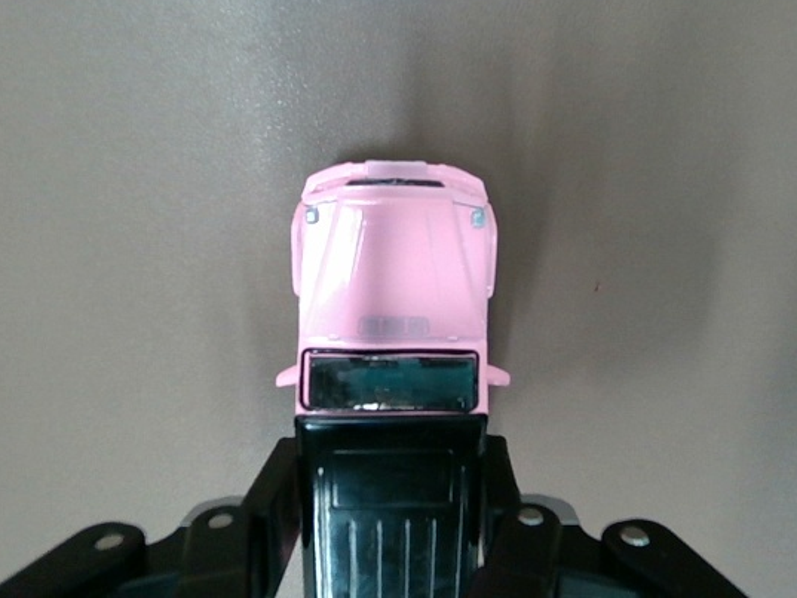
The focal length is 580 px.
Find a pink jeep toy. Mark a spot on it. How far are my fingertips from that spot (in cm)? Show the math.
Where the fingertips would meet: at (390, 465), depth ≈ 16.4 cm
Pink jeep toy: at (394, 238), depth ≈ 13.1 cm
Forward = object depth - fingertip depth = 13.1 - 16.4 = -3.3 cm
Right of the fingertips ≈ 0.3 cm
Down from the fingertips ≈ -6.5 cm
Straight-line distance = √(forward² + right² + down²) = √((-3.3)² + 0.3² + (-6.5)²) = 7.3 cm
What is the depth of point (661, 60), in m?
0.158
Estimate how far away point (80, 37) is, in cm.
15.1
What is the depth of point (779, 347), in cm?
18.7
